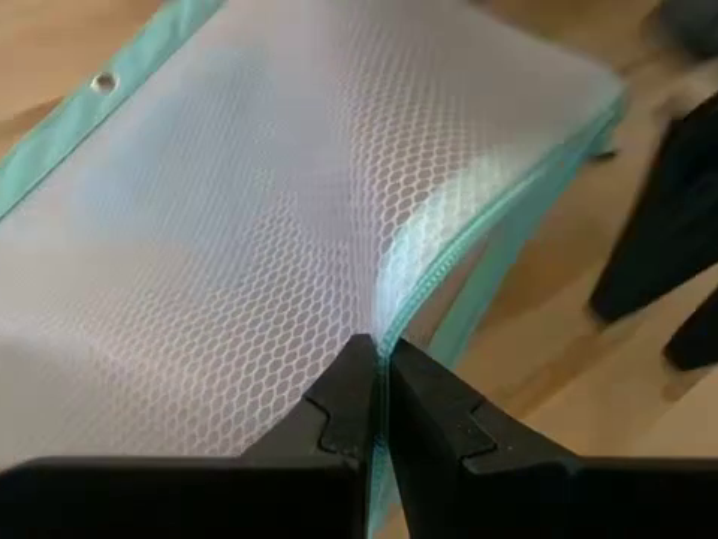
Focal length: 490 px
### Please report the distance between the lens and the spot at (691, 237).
0.161 m.

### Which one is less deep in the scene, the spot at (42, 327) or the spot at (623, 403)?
Looks like the spot at (42, 327).

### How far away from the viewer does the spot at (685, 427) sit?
Somewhere near 0.285 m.

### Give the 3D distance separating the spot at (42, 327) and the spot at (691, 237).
~0.246 m

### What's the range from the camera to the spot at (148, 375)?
That's 0.184 m.

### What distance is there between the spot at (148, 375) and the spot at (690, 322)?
Close to 0.229 m.

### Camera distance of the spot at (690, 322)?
0.218 m.

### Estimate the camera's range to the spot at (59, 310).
0.198 m or so.

